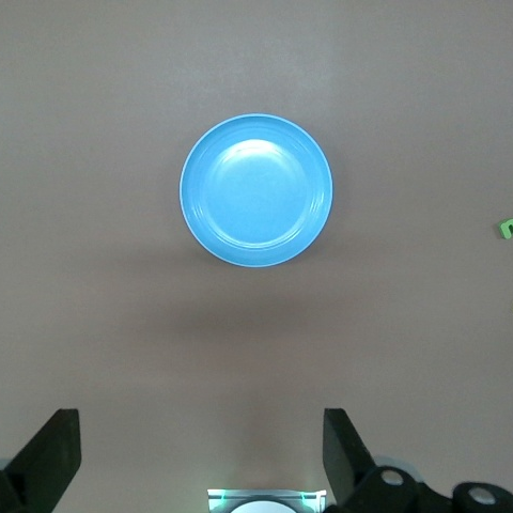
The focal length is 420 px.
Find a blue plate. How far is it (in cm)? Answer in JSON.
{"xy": [254, 181], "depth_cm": 55.0}
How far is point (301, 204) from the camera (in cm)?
55.3
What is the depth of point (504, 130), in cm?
52.8
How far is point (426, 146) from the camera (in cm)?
53.7
